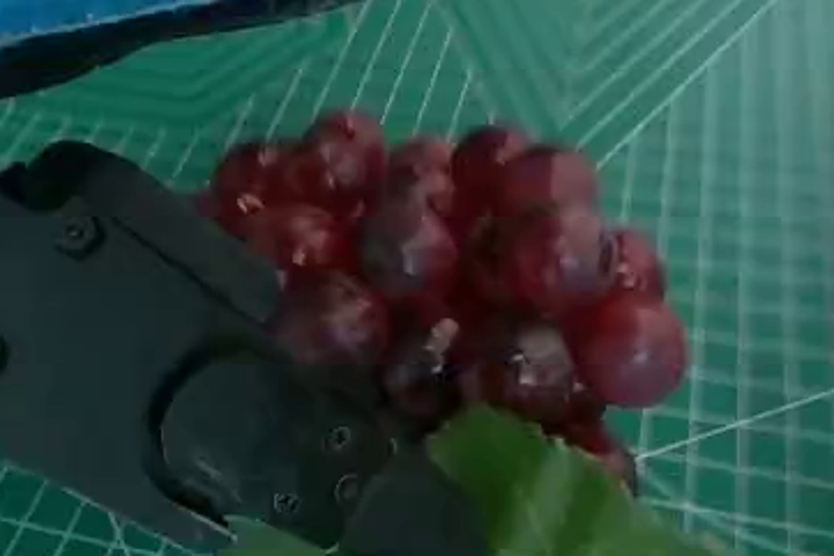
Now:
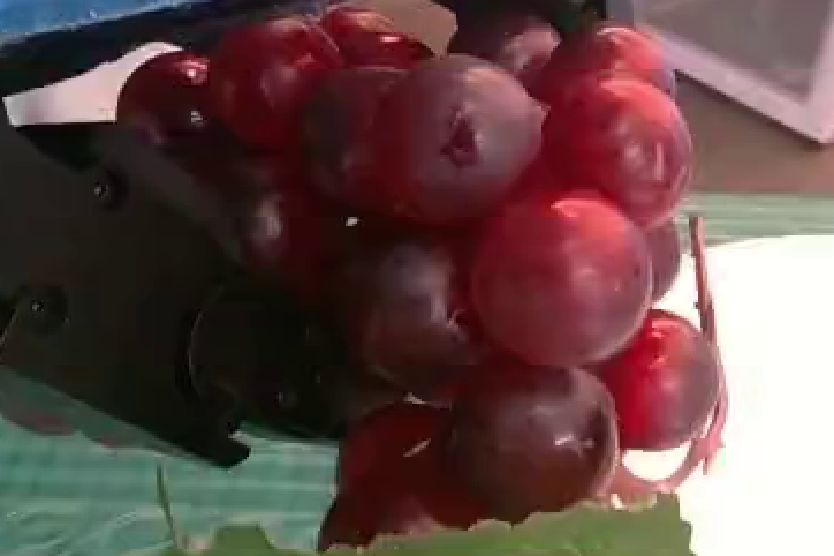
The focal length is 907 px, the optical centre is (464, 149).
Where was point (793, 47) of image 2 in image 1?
out of view
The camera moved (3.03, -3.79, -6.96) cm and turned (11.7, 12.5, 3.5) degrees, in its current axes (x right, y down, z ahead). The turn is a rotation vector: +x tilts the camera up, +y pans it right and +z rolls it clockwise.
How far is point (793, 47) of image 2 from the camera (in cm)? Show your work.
Match in image 1: out of view, so can't triangulate
Depth by eye ≈ 188.1 cm
